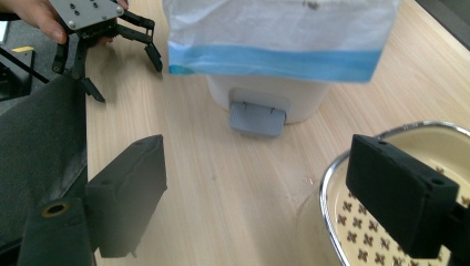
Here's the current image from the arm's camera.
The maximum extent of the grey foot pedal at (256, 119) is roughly 7 centimeters.
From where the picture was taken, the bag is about 15 centimeters away.
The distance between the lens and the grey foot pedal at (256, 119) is 30 centimeters.
